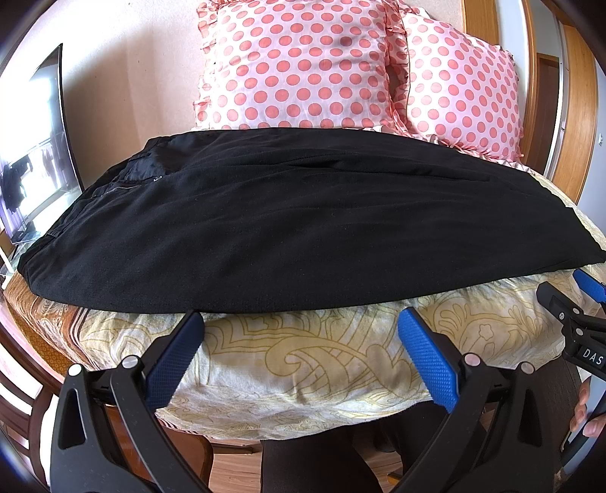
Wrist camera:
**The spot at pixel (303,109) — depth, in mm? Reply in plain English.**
The estimated depth of the spot at pixel (303,109) from the camera is 420 mm.

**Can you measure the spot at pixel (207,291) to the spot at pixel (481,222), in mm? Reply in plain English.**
From the spot at pixel (207,291) to the spot at pixel (481,222) it is 245 mm.

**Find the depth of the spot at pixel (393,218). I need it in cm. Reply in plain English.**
From where the picture was taken, the spot at pixel (393,218) is about 18.3 cm away.

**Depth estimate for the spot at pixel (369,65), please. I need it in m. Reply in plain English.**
The spot at pixel (369,65) appears at a camera distance of 0.382 m.

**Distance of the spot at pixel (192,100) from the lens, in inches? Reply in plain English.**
The depth of the spot at pixel (192,100) is 19.9 in.

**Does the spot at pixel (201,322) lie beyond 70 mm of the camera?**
Yes

